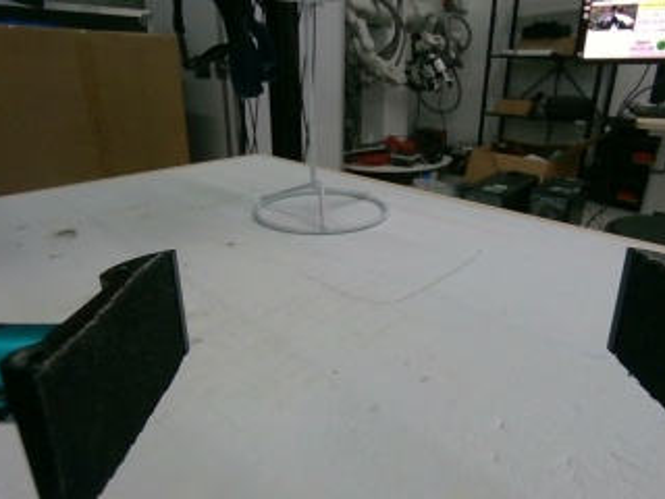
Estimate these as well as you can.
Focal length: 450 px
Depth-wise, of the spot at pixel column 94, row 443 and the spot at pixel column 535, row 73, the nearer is the spot at pixel column 94, row 443.
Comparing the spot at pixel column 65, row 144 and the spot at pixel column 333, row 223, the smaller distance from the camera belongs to the spot at pixel column 333, row 223.
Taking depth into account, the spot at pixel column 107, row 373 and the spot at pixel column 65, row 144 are 1.79 meters apart.
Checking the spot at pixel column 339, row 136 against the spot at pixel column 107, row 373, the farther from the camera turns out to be the spot at pixel column 339, row 136.
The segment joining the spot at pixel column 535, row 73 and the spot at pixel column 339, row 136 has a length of 1.39 meters.
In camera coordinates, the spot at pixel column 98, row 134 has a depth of 1.64 meters.
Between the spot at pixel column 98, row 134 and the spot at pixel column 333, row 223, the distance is 1.52 meters.
